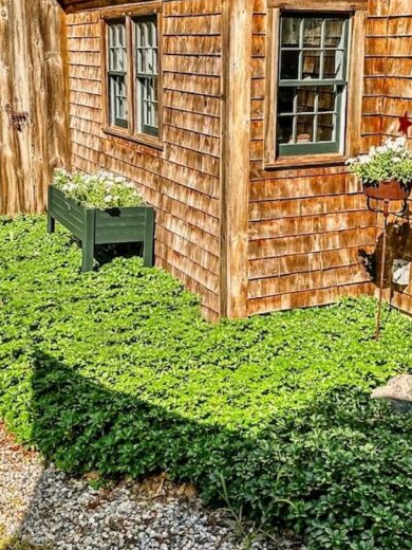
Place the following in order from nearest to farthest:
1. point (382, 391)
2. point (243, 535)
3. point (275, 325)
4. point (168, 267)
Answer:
point (243, 535) < point (382, 391) < point (275, 325) < point (168, 267)

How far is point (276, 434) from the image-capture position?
4.65 meters

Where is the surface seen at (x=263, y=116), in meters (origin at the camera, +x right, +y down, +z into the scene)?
(0.50, -1.38, 6.14)

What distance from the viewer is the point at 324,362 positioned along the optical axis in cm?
570

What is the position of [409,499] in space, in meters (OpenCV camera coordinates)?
(1.04, 1.14, 3.82)

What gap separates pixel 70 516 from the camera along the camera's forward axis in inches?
171

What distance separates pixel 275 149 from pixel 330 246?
45.2 inches

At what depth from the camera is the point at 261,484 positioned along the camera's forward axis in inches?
165

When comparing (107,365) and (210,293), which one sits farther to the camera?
(210,293)

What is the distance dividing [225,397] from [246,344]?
0.91 m

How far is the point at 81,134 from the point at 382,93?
4.74m

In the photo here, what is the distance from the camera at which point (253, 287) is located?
21.4 ft

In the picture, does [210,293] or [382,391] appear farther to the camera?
[210,293]

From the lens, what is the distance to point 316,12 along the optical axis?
6.21 m

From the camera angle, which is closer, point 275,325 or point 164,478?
point 164,478

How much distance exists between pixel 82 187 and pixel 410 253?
352cm

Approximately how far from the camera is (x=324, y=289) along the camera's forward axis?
690 cm

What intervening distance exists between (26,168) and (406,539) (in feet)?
26.1

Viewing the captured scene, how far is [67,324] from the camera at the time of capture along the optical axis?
20.7ft

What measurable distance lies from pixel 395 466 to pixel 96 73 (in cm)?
674

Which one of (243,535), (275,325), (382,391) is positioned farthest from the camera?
(275,325)

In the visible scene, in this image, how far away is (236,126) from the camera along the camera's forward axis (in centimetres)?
604

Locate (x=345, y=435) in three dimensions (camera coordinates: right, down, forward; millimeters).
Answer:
(847, 955, 4457)
